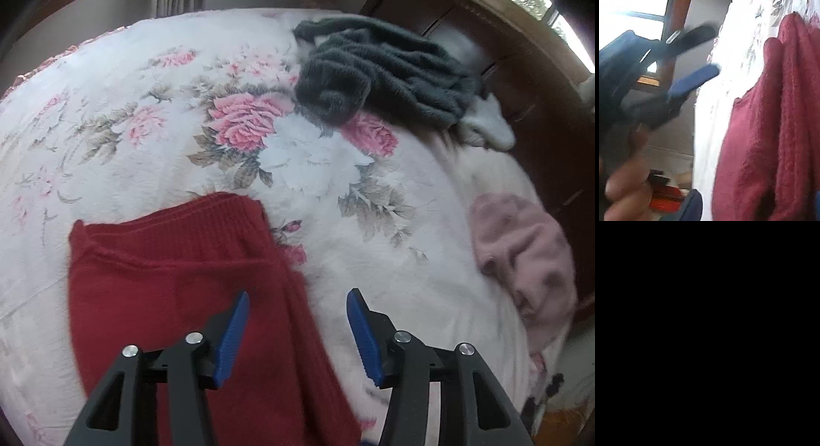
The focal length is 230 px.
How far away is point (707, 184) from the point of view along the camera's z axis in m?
0.745

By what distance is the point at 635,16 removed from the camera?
1.961 m

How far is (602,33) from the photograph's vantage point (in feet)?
6.926

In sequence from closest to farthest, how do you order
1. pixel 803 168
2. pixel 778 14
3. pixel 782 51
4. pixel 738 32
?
pixel 803 168, pixel 782 51, pixel 778 14, pixel 738 32

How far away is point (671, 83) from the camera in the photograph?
2.352m

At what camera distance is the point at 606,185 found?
141 mm

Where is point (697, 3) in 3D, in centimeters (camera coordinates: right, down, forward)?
(-13.6, -89.4, 175.1)

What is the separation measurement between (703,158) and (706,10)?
1339 mm

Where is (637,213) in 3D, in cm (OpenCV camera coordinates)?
(-5.5, 7.1, 14.7)

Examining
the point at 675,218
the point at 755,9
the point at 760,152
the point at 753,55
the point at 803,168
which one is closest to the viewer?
the point at 675,218

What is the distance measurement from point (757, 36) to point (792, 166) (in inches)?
16.97

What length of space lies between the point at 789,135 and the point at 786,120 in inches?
0.45

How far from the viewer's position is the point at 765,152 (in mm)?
149

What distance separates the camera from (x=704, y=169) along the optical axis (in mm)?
857

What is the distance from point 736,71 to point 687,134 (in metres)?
2.285

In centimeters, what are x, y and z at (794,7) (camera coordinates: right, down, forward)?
(11.2, -15.2, 28.5)

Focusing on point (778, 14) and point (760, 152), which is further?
point (778, 14)

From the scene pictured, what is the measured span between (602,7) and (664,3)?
2.200ft

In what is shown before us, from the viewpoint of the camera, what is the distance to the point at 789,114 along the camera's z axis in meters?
0.146

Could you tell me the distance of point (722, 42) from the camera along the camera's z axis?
112.6 cm

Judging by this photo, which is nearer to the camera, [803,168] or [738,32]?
[803,168]

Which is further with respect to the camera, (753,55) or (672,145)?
(672,145)

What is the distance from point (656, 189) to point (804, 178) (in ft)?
7.878
